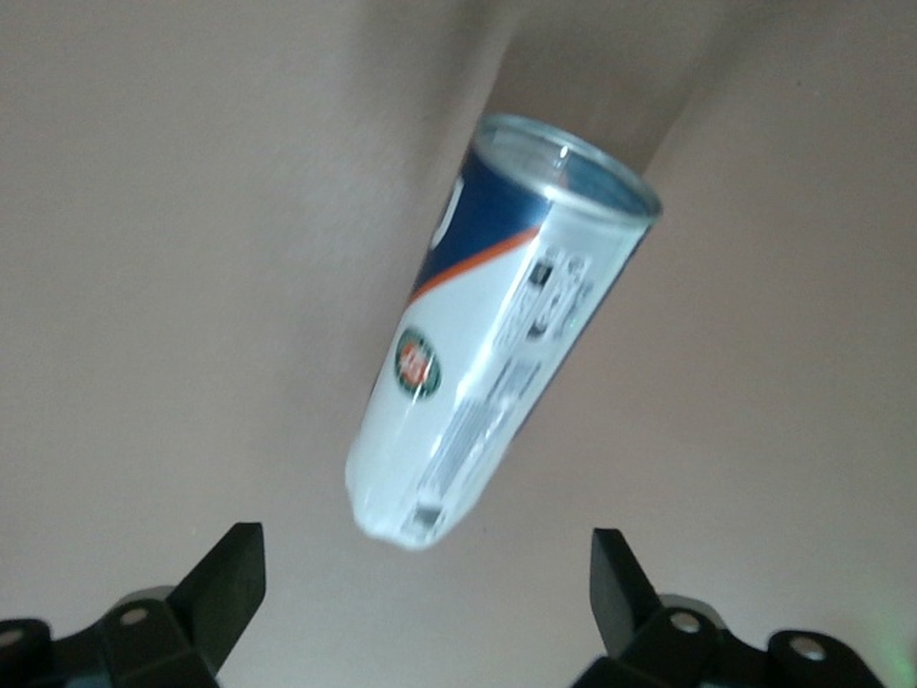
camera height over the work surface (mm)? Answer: 240 mm.
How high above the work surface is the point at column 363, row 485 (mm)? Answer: 61 mm.
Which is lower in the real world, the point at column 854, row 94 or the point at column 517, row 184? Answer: The point at column 854, row 94.
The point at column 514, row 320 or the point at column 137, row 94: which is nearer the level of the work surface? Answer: The point at column 137, row 94.
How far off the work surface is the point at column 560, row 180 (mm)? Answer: 65 mm.
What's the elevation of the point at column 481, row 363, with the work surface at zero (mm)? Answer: 72 mm.
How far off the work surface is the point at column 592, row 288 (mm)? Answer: 68 mm.
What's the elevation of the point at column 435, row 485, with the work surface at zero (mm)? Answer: 72 mm.
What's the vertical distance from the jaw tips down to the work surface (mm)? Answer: 145 mm.
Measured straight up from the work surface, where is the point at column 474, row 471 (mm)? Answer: 69 mm.
